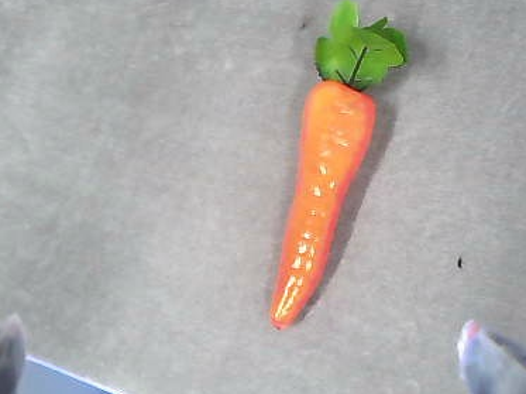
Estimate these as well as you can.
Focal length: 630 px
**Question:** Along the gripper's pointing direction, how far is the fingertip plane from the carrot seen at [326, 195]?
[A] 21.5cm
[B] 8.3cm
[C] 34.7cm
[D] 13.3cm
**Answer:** [A]

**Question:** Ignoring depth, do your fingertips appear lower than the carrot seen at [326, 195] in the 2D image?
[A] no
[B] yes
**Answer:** [B]

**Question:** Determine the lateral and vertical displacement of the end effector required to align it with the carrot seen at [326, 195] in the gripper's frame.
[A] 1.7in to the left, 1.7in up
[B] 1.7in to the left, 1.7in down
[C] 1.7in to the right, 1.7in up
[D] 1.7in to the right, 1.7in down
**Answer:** [D]

